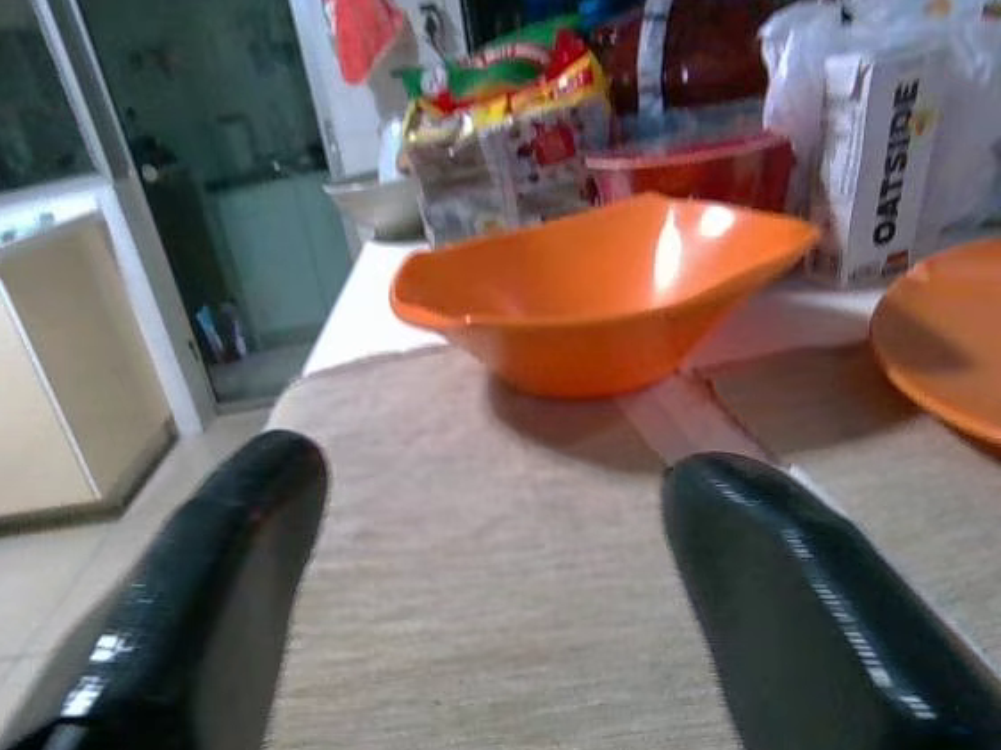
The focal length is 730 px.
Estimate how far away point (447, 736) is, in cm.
17.7
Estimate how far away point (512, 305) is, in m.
0.409
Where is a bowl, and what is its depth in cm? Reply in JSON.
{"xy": [385, 207], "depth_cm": 72.8}
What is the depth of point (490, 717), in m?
0.180
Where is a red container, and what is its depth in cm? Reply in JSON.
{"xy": [741, 171], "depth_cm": 40.3}
